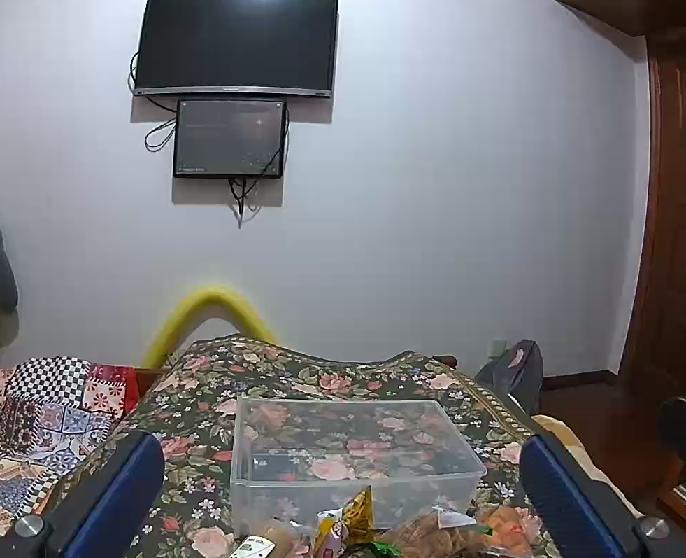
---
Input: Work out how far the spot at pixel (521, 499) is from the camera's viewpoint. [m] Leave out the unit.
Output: 0.43
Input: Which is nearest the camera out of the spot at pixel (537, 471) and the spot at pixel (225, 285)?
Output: spot at pixel (537, 471)
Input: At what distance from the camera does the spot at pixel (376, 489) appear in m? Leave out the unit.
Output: 0.36
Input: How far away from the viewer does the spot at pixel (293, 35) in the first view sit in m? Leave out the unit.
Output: 1.39
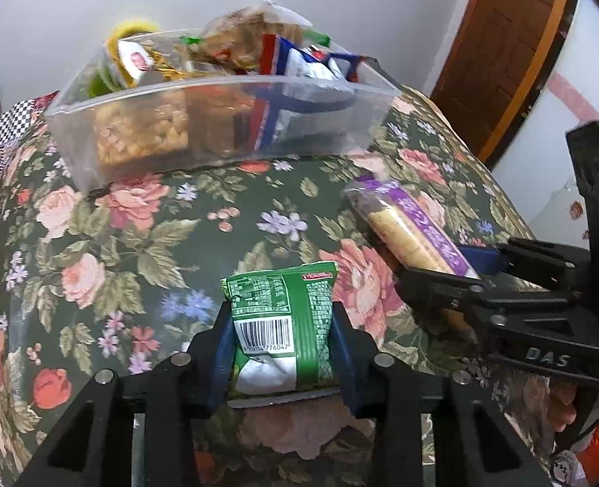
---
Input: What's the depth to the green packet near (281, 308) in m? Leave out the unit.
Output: 0.10
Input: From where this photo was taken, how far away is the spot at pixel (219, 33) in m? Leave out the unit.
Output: 0.13
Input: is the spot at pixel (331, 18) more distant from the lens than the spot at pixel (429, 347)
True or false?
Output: true
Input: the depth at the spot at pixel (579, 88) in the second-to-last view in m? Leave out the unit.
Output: 1.74
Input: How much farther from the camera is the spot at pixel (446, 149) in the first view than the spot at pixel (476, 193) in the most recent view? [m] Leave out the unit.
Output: 1.42
